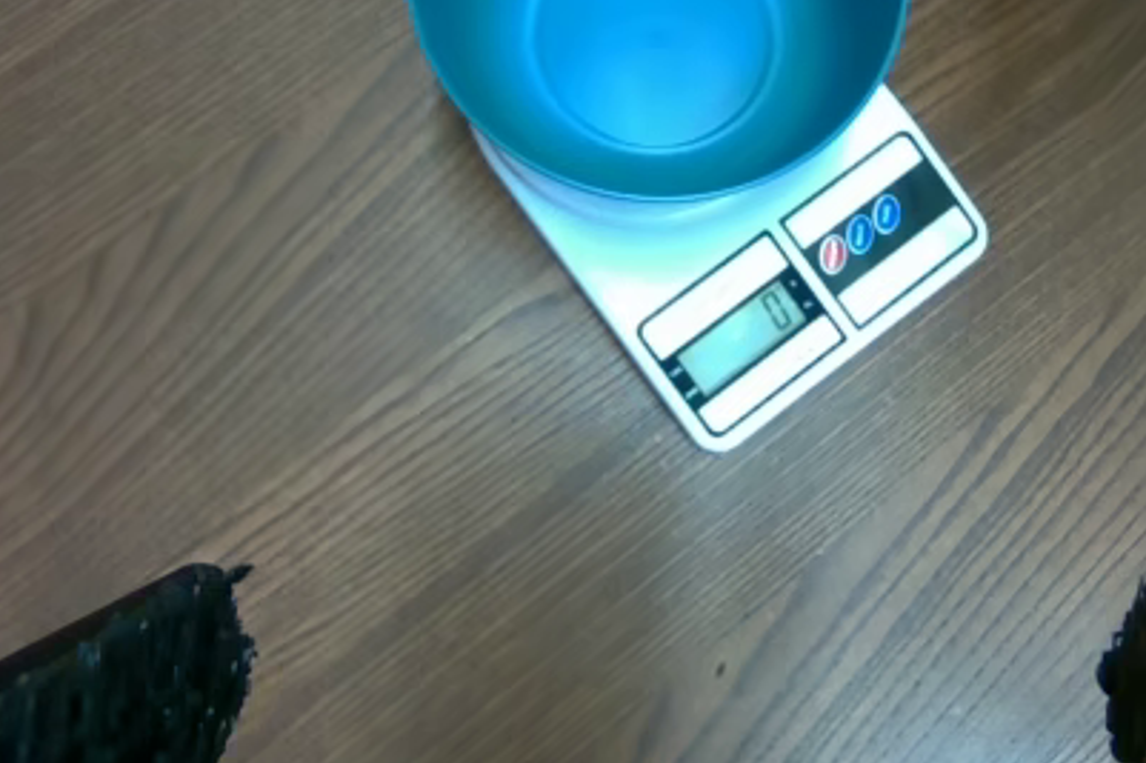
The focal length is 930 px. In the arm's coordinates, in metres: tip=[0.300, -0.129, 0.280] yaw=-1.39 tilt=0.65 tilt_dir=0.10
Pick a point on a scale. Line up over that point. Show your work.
Scale: at (747, 284)
Spot straight below the gripper: (648, 506)
Gap right in the image ~ 0.037 m
Gap up in the image ~ 0.088 m
Image right, in the arm's axes = (cos(yaw), sin(yaw)) = (cos(-1.39), sin(-1.39)) = (0.180, -0.984)
Image up, in the arm's axes = (-sin(yaw), cos(yaw)) = (0.984, 0.180)
Move = gap right * image right + gap up * image up = 0.037 * (0.180, -0.984) + 0.088 * (0.984, 0.180) = (0.093, -0.021) m
New position = tip + move = (0.300, -0.129) + (0.093, -0.021) = (0.393, -0.150) m
Distance to move = sqrt(0.093**2 + (-0.021)**2) = 0.095 m
Lined up before moving (within 0.02 m)? 0.095 >= 0.02, so no
